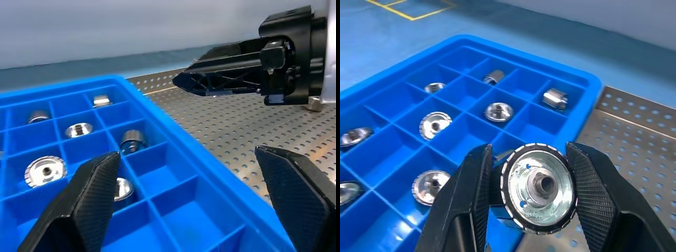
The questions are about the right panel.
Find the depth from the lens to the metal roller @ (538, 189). 82 millimetres
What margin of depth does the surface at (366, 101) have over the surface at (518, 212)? 149 millimetres
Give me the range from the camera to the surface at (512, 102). 257 millimetres
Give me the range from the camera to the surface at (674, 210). 214 millimetres
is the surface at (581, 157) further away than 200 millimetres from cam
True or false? False
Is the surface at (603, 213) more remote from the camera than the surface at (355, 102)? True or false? False
